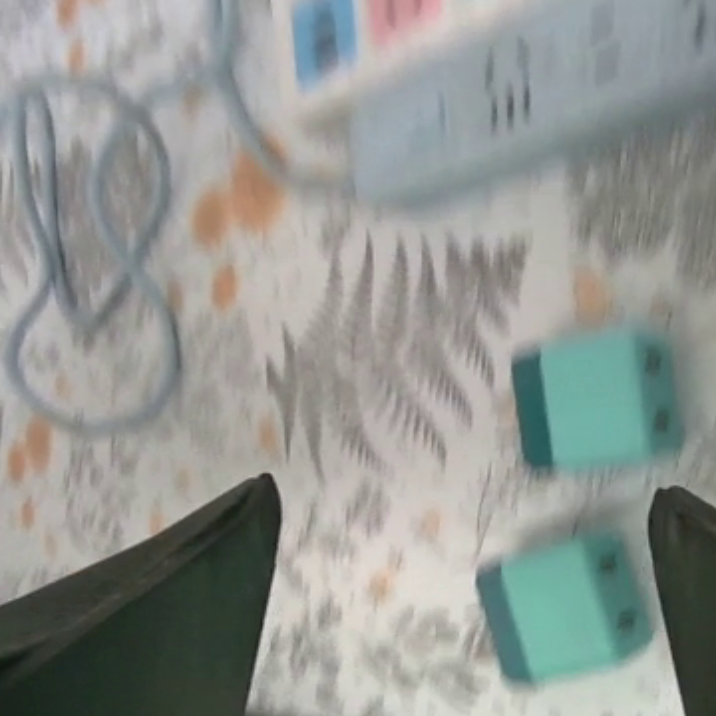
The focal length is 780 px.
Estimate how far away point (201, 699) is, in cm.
10.9
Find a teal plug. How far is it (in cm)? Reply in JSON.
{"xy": [563, 605], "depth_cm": 24.3}
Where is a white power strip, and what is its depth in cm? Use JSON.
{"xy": [476, 54], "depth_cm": 25.8}
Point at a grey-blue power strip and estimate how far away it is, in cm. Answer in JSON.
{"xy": [705, 14], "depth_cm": 21.0}
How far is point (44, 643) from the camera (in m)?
0.074
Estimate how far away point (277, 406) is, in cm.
37.1
